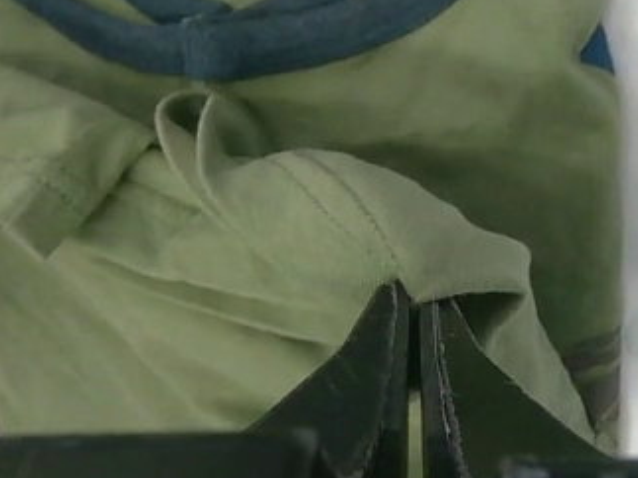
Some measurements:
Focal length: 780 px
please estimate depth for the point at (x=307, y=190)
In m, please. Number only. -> 0.166
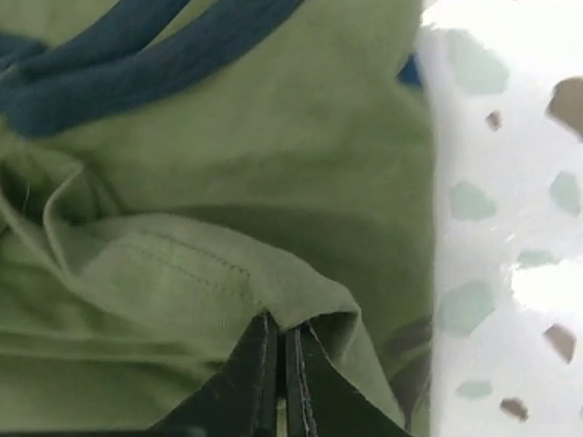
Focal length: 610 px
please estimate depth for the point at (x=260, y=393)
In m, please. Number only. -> 0.093
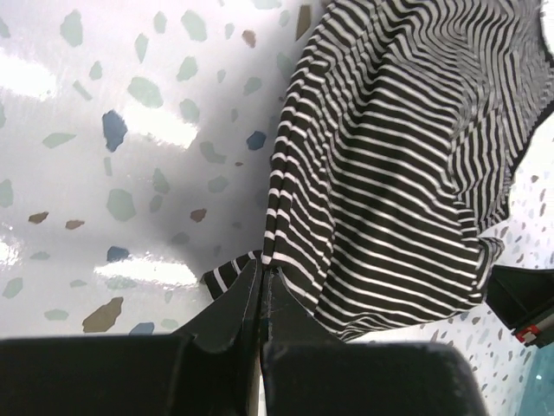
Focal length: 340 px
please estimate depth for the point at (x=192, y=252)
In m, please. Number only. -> 0.221
